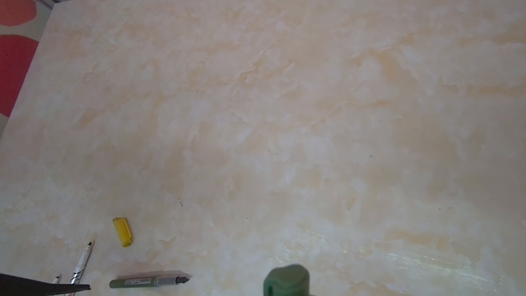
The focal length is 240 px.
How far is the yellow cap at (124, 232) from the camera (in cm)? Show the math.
Real span: about 4.1 cm
Opposite edges: (118, 217), (129, 245)
Span in pixels = sqrt((129 - 118)^2 + (245 - 217)^2) = 30 px
Distance = focal length * real span / span in pixels = 240 * 4.1 / 30 = 32.8 cm
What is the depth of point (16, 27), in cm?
56.2
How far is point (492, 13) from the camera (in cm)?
24.2
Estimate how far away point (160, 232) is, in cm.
32.1
